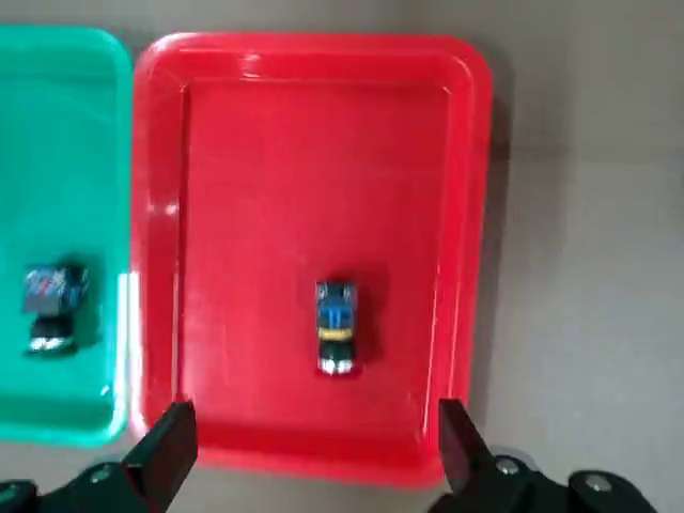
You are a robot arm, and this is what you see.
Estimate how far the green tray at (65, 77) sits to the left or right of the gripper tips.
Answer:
Left: 0.225 m
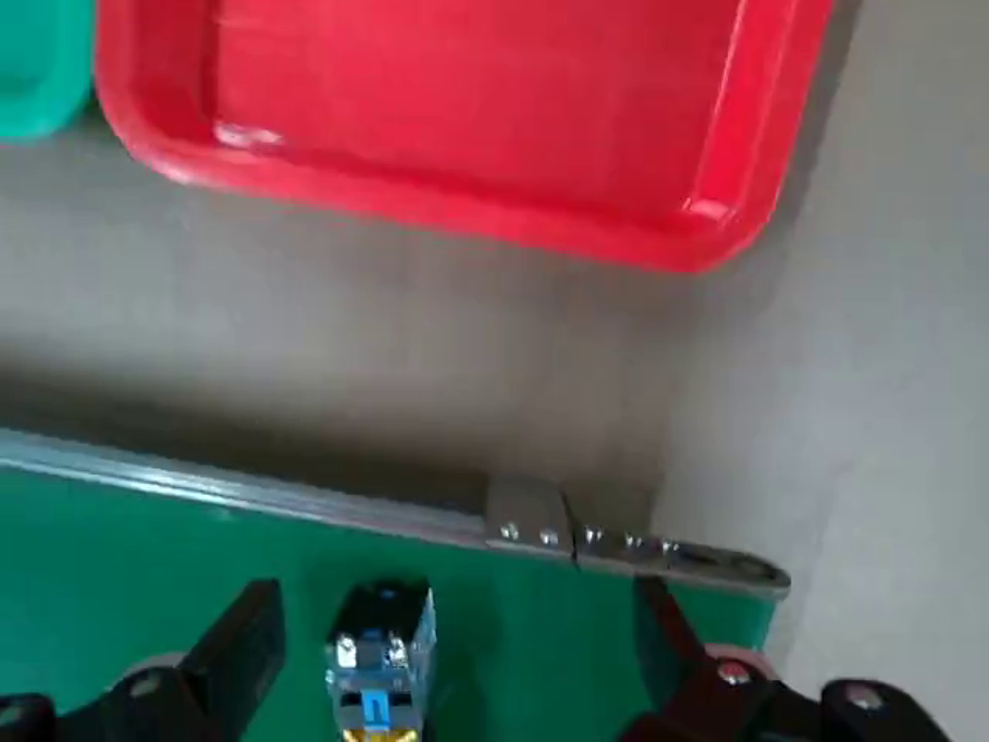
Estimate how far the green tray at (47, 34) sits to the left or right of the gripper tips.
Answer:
Left: 0.178 m
